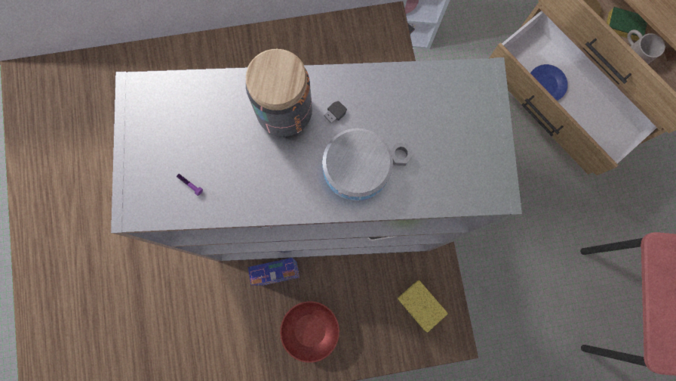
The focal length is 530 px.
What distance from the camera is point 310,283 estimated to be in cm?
125.7

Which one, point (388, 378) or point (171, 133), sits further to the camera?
point (388, 378)

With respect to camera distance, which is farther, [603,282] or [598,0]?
[603,282]

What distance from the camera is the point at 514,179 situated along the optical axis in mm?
667

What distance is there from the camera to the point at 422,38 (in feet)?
7.54

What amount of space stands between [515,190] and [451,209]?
0.279ft

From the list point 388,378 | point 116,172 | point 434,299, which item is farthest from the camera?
point 388,378

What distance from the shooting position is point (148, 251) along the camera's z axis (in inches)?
49.78

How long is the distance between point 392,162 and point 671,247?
4.848ft

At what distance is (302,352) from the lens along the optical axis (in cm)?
121.2

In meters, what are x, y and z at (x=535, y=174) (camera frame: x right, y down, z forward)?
(0.825, -0.068, 2.209)

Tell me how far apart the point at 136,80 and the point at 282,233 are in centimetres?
32.1

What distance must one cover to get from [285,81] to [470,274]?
5.659 feet

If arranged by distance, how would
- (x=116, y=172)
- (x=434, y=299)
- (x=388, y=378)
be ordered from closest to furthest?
(x=116, y=172)
(x=434, y=299)
(x=388, y=378)

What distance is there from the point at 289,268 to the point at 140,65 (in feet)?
2.21

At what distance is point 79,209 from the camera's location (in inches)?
50.41

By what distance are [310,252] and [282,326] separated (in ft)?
0.59

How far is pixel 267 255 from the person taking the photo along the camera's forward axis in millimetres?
1255

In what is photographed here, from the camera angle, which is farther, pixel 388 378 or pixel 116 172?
pixel 388 378

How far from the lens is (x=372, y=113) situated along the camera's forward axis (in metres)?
0.68

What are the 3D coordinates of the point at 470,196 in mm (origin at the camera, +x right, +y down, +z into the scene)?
(166, 7, 663)

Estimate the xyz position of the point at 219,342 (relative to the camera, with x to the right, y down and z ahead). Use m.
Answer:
(-0.276, 0.352, 1.228)

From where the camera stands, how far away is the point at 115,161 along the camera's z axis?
2.176 feet
